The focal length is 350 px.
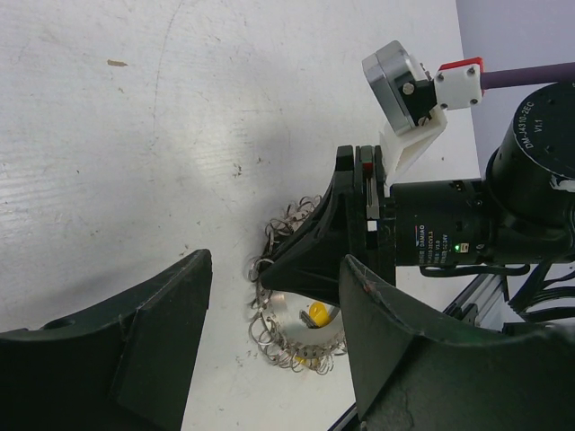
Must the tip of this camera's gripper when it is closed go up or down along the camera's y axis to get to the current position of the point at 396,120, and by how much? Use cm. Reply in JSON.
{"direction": "up", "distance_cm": 6.9}

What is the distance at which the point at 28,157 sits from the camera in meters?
0.19

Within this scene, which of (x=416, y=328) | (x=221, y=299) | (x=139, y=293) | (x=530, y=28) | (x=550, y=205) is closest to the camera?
(x=416, y=328)

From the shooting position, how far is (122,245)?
0.22 m

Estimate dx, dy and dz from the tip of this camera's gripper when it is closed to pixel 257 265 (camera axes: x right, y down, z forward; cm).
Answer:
(-1.9, 2.1, 14.8)

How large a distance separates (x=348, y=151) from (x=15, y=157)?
19.4cm

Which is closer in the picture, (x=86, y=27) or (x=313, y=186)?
(x=86, y=27)

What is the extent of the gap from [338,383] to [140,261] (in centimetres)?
24.7

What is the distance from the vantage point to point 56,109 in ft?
0.66

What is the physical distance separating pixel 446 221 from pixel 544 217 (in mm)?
48

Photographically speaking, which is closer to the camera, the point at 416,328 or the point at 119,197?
the point at 416,328

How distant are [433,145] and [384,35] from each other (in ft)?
0.63

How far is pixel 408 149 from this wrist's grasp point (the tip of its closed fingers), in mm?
100

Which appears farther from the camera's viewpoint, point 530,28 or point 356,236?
point 530,28

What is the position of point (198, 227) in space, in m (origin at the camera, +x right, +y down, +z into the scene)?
(-0.065, 0.006, 0.262)

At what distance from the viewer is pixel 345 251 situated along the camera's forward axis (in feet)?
0.75

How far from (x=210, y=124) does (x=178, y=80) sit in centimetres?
3.9

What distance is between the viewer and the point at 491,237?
20.5 centimetres

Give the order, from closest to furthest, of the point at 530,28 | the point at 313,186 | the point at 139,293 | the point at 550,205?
the point at 139,293, the point at 550,205, the point at 313,186, the point at 530,28

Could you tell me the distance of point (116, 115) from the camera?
8.85 inches

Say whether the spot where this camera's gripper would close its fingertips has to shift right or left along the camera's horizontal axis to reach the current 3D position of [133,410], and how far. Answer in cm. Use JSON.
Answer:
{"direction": "left", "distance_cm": 2.9}

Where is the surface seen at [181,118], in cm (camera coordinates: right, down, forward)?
(-7.6, -7.4, 25.8)

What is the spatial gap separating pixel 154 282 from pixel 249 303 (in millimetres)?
193

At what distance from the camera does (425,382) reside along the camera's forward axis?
56mm

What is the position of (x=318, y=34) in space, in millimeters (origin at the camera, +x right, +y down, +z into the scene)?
(35, -199, 377)

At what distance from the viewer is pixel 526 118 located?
17.1 cm

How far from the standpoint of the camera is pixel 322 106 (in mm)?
374
